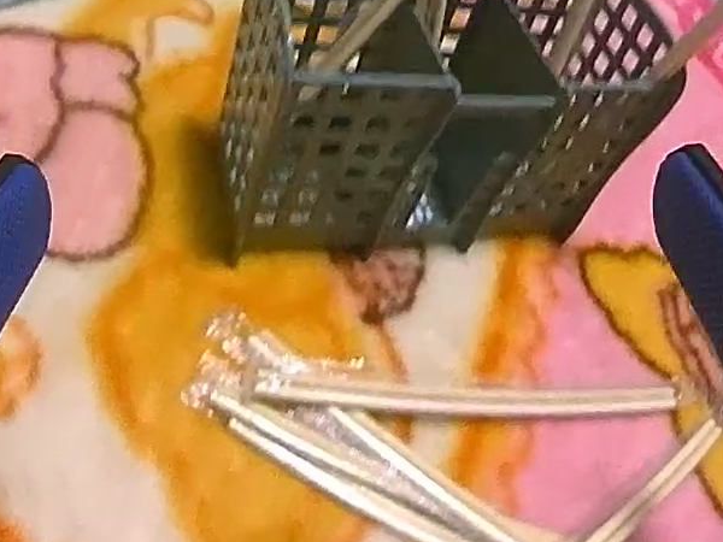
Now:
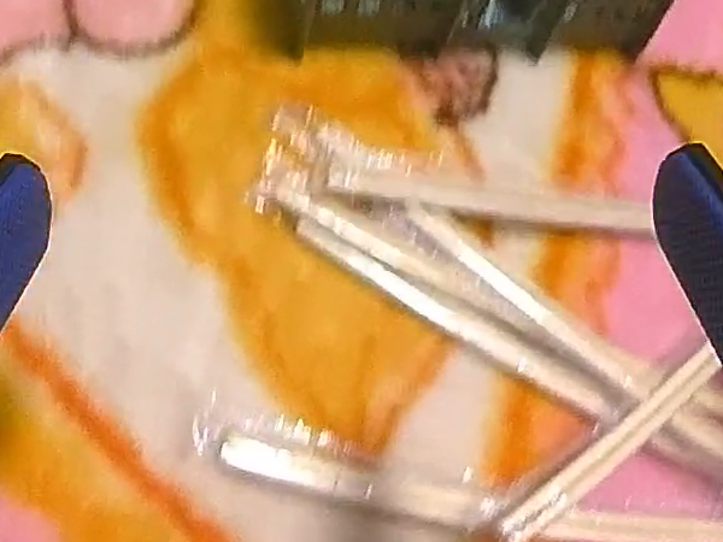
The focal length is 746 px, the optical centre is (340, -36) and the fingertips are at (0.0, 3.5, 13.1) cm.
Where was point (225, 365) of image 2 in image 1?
out of view
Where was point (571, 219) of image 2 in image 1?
[488, 410]
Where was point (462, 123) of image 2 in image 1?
[387, 321]
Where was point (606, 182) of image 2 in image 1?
[526, 368]
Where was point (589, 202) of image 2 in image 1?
[506, 393]
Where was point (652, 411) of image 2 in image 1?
out of view
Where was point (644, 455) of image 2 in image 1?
out of view
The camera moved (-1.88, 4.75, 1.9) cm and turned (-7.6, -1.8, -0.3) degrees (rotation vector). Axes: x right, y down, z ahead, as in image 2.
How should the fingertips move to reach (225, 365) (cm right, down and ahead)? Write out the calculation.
In image 1: out of view, so can't triangulate
Depth by eye ≈ 18.7 cm
Right of the camera ≈ -3.3 cm
Down from the camera ≈ 11.4 cm
From the fingertips = (right, down, depth) − fingertips = (-3.3, 11.4, 18.7) − (0.0, 3.5, 13.1) = (-3.3, 7.9, 5.6) cm
Between the fingers? no
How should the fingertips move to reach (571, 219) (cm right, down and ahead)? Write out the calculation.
In image 1: (488, 410)
Lens distortion: noticeable, but triangulation still works here
Without the rotation = (488, 410) rotated by (7.6, 1.8, 0.3) degrees = (500, 288)
Shift in x = 500 − 571 = -71 px
Pixels from centre = 500 − 340 = 160 px
Depth = (focal length × move right − pixels from centre × move ahead) ÷ shift = (746 × (-1.88) − 160 × 1.9) ÷ (-71) = (-1402.48 − 304) ÷ (-71) = -1706.48 ÷ (-71) = 24.0 cm
Right of the camera ≈ 8.0 cm
Down from the camera ≈ 8.9 cm
From the fingertips = (right, down, depth) − fingertips = (8.0, 8.9, 24.0) − (0.0, 3.5, 13.1) = (8.0, 5.4, 10.9) cm
Between the fingers? no
